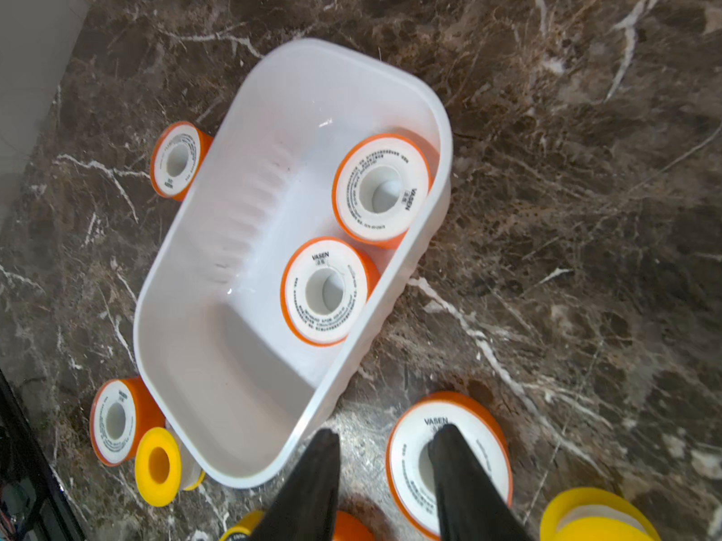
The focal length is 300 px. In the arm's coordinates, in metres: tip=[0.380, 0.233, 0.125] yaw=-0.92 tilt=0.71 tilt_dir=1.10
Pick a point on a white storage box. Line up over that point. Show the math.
White storage box: pixel (244, 387)
Where the gripper would land: (447, 379)
Gap right in the picture ≈ -0.166 m
Gap up in the picture ≈ -0.017 m
Picture right, in the arm's axes = (cos(yaw), sin(yaw)) = (cos(-0.92), sin(-0.92)) = (0.606, -0.796)
Picture up, in the arm's axes = (-sin(yaw), cos(yaw)) = (0.796, 0.606)
Move = gap right × picture right + gap up × picture up = -0.166 × (0.606, -0.796) + (-0.017) × (0.796, 0.606) = (-0.114, 0.122) m
New position = tip + move = (0.380, 0.233) + (-0.114, 0.122) = (0.266, 0.355) m
Distance to move = √((-0.114)² + 0.122²) = 0.167 m
Lined up before moving (within 0.02 m)? 0.167 ≥ 0.02, so no
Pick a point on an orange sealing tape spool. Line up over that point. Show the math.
Orange sealing tape spool: pixel (184, 143)
Where the gripper would land: (447, 379)
Gap right in the picture ≈ -0.246 m
Gap up in the picture ≈ 0.192 m
Picture right, in the arm's axes = (cos(yaw), sin(yaw)) = (cos(-0.92), sin(-0.92)) = (0.606, -0.796)
Picture up, in the arm's axes = (-sin(yaw), cos(yaw)) = (0.796, 0.606)
Move = gap right × picture right + gap up × picture up = -0.246 × (0.606, -0.796) + 0.192 × (0.796, 0.606) = (0.004, 0.312) m
New position = tip + move = (0.380, 0.233) + (0.004, 0.312) = (0.384, 0.545) m
Distance to move = √(0.004² + 0.312²) = 0.312 m
Lined up before moving (within 0.02 m)? 0.312 ≥ 0.02, so no
